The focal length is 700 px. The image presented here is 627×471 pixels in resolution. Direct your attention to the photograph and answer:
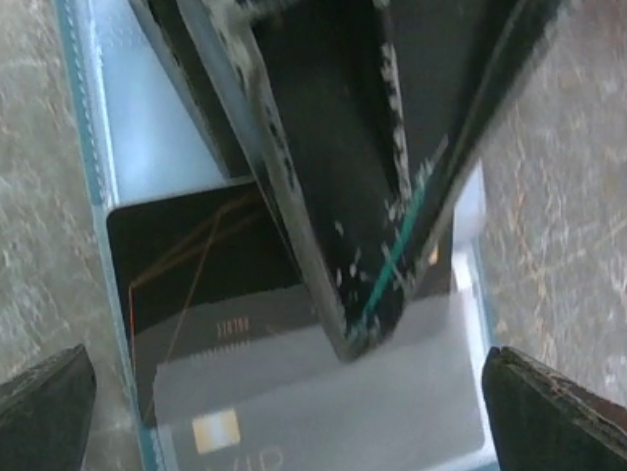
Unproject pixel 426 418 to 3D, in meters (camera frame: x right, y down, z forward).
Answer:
(0.032, 0.052, 0.196)

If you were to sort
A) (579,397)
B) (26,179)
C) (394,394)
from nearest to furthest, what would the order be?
(579,397) < (26,179) < (394,394)

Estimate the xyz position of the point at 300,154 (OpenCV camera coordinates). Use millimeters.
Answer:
(-2, -13, 116)

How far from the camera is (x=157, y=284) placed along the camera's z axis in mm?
151

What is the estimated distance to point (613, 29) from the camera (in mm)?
226

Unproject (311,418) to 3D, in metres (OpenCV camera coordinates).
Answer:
(0.000, 0.048, 0.181)

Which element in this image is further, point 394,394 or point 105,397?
point 394,394

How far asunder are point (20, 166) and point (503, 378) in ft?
0.37

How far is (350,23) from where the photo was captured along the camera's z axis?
4.30 inches

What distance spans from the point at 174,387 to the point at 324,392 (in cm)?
4.1

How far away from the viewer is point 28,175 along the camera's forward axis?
15.6 centimetres

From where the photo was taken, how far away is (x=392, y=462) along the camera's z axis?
19.2 cm

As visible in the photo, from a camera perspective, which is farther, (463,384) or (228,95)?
(463,384)

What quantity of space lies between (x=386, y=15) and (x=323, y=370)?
10.2 cm

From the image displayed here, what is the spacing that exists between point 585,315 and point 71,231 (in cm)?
15.6

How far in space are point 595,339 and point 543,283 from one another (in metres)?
0.03

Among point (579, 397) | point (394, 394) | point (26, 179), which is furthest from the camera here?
point (394, 394)

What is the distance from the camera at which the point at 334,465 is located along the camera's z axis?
0.603 ft

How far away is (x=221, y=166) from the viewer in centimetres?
15.6

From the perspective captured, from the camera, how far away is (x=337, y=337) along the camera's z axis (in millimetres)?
138

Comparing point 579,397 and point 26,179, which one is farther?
point 26,179

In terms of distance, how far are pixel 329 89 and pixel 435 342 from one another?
0.10 meters

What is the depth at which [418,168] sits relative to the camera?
0.421 ft
